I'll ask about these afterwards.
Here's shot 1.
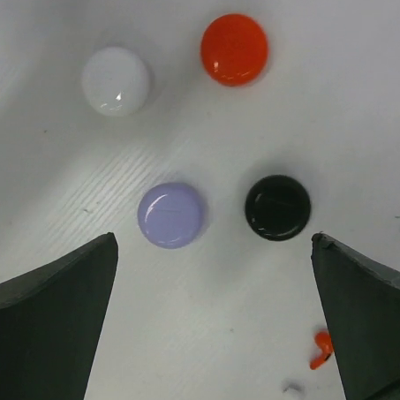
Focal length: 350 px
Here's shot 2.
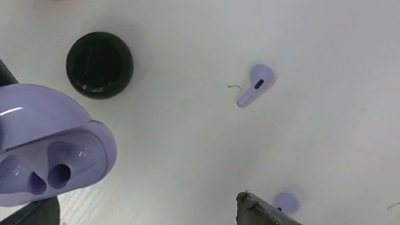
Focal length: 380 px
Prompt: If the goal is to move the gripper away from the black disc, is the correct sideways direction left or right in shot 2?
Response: Right

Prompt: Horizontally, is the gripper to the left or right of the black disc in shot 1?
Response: Left

